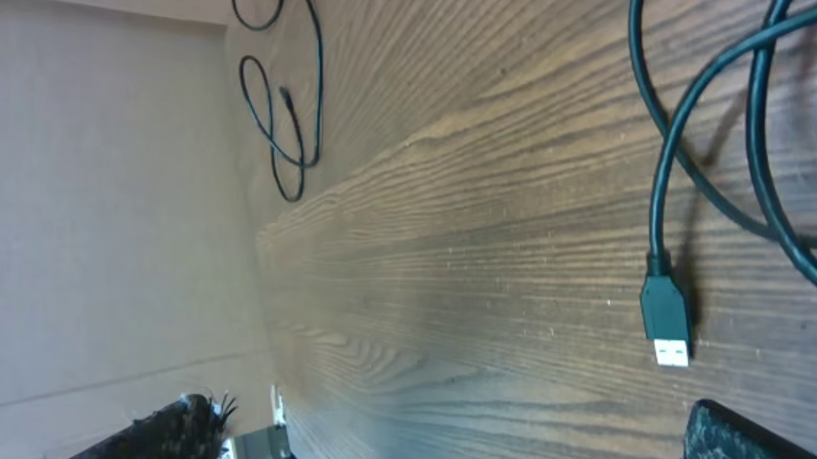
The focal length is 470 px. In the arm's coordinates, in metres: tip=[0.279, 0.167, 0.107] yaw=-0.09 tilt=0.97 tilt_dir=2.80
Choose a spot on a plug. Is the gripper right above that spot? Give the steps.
Plug: pixel (665, 317)
Where the gripper would land: (741, 307)
Error right in the image ≈ -0.019 m
Error up in the image ≈ -0.007 m
Image right, in the arm's axes = (cos(yaw), sin(yaw)) = (cos(-0.09), sin(-0.09)) = (0.996, -0.090)
Image up, in the arm's axes = (-sin(yaw), cos(yaw)) = (0.090, 0.996)
Move = error right × image right + error up × image up = -0.019 × (0.996, -0.090) + (-0.007) × (0.090, 0.996) = (-0.020, -0.005) m
Goal = tip + move = (0.279, 0.167) + (-0.020, -0.005) = (0.259, 0.162) m
Length of the move = √((-0.020)² + (-0.005)²) = 0.021 m
Lined up (within 0.02 m)? 0.021 ≥ 0.02, so no
